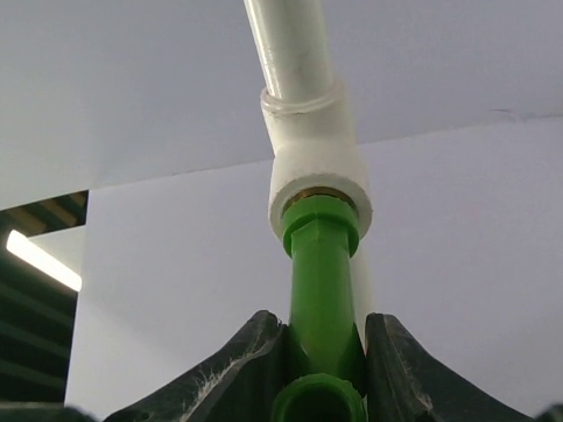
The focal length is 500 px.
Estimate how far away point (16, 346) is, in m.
2.294
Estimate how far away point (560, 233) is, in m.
0.766
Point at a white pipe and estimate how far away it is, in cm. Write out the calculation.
Pixel: (272, 18)
Endpoints: (257, 47), (324, 33)
Size in the image = √((324 − 257)² + (47 − 33)²) = 68 px
Real size ≈ 2.3 cm
Distance = focal length × real size / size in the image = 500 × 2.3 / 68 = 16.9 cm
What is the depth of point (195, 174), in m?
0.929
